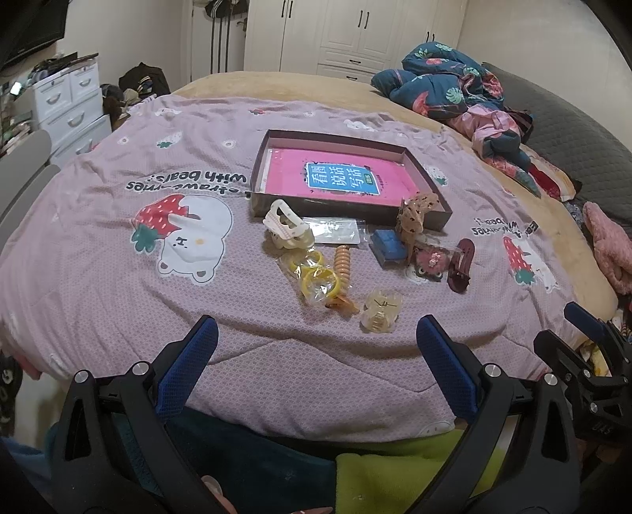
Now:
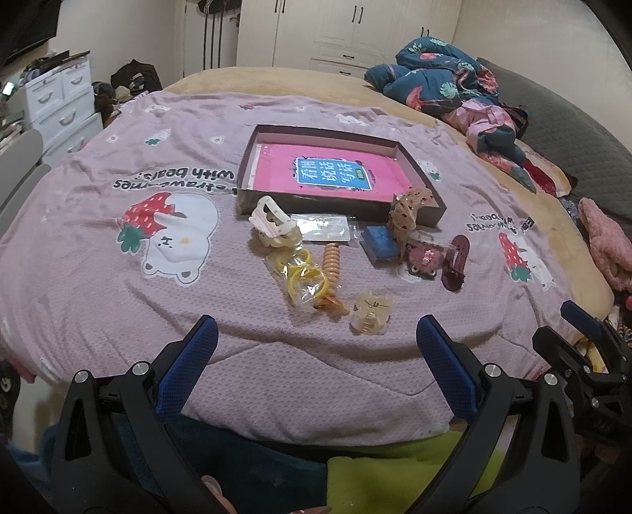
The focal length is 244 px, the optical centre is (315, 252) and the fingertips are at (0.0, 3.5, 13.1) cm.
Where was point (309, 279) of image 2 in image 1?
[321, 279]
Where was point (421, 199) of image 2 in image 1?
[428, 204]
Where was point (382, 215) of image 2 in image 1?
[391, 219]
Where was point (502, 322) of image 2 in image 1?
[506, 322]
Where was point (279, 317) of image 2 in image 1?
[292, 316]
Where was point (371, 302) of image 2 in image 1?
[381, 302]
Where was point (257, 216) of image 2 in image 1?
[270, 219]
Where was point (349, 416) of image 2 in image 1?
[359, 411]
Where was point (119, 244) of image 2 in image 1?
[134, 243]
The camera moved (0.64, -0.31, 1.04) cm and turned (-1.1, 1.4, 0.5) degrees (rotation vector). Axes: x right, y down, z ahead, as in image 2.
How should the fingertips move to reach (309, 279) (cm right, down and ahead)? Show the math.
Same point in image 1: (321, 279)
Lens distortion: small
Corrected for the turn = (321, 279) rotated by (1.1, -1.4, -0.5) degrees = (315, 274)
Shift in x = 315 - 309 = 6 px, too small to triangulate
Estimated depth ~ 22.9 cm
Right of the camera = (x - centre x) * depth / focal length = (309 - 315) * 22.9 / 244 = -0.6 cm
Down from the camera = (y - centre y) * depth / focal length = (279 - 252) * 22.9 / 244 = 2.5 cm
Offset = (right, down, depth) - fingertips = (-0.6, 2.5, 22.9) - (0.0, 3.5, 13.1) = (-0.6, -1.0, 9.8) cm
Between the fingers? no
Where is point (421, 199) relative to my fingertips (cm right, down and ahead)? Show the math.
Same point in image 1: (428, 204)
Lens distortion: small
Corrected for the turn = (428, 204) rotated by (1.1, -1.4, -0.5) degrees = (421, 199)
Shift in x = 421 - 421 = 0 px, too small to triangulate
Estimated depth ~ 27.4 cm
Right of the camera ~ 12.9 cm
Down from the camera ~ -6.5 cm
Offset = (right, down, depth) - fingertips = (12.9, -6.5, 27.4) - (0.0, 3.5, 13.1) = (12.9, -10.0, 14.3) cm
Between the fingers? no
